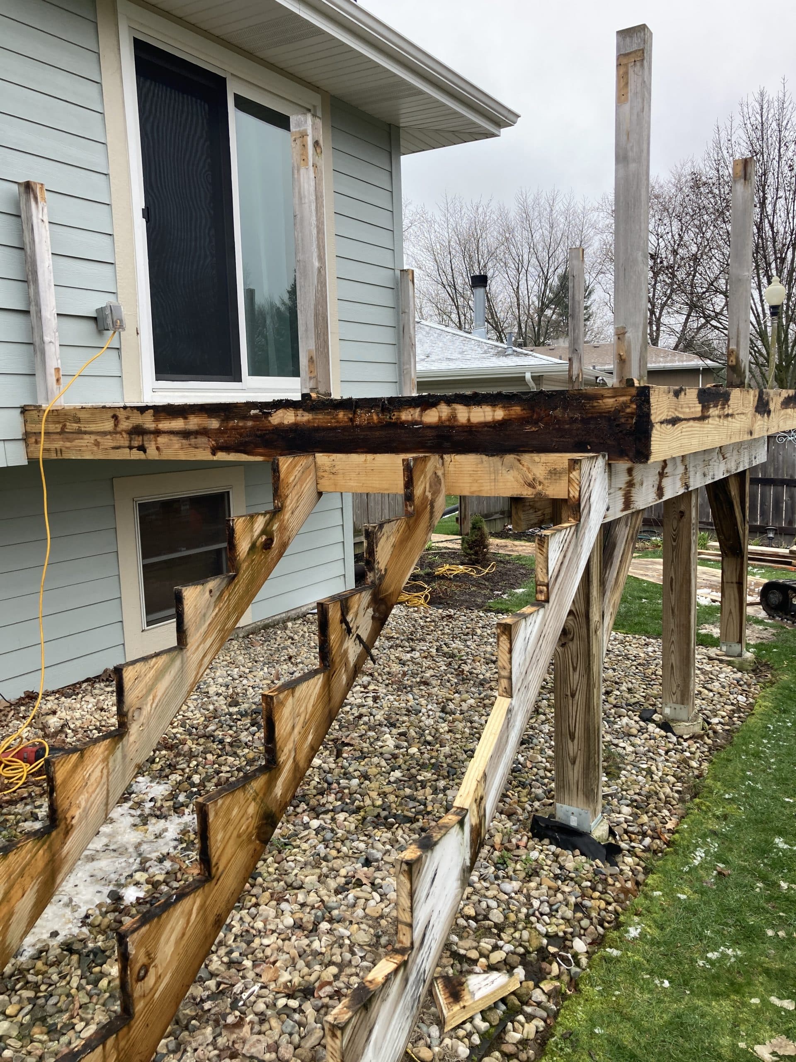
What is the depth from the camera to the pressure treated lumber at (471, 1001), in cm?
240.6
